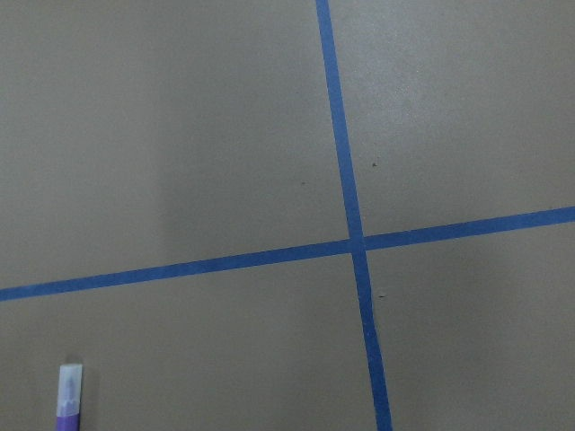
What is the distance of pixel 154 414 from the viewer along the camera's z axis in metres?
0.30

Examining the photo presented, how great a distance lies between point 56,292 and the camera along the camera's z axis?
0.34 metres

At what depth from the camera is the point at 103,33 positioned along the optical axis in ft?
1.21

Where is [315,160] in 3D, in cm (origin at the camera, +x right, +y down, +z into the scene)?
(2.1, -4.1, 31.6)

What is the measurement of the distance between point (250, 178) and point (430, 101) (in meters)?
0.15

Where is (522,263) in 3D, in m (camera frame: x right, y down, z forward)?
(0.159, 0.034, 0.280)

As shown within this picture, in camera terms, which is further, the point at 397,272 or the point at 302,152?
the point at 302,152

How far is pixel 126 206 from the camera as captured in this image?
33.7 centimetres

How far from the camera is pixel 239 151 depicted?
1.076 feet

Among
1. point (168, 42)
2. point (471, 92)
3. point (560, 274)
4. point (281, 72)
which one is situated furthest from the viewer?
point (168, 42)

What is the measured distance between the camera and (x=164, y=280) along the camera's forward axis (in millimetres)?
321

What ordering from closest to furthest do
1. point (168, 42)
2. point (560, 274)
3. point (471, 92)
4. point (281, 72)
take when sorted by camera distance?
point (560, 274), point (471, 92), point (281, 72), point (168, 42)

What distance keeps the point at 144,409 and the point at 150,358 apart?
3.7 centimetres

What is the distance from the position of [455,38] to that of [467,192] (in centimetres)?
12.0

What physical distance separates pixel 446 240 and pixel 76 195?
295 millimetres

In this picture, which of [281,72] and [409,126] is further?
[281,72]

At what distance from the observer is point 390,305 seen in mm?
290

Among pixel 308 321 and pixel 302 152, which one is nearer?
pixel 308 321

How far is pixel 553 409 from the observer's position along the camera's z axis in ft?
0.86

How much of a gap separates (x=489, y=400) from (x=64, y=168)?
1.214ft

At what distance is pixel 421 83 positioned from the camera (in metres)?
0.31

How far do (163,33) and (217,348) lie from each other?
26.7 centimetres

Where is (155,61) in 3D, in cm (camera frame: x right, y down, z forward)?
(-11.3, -13.1, 35.5)
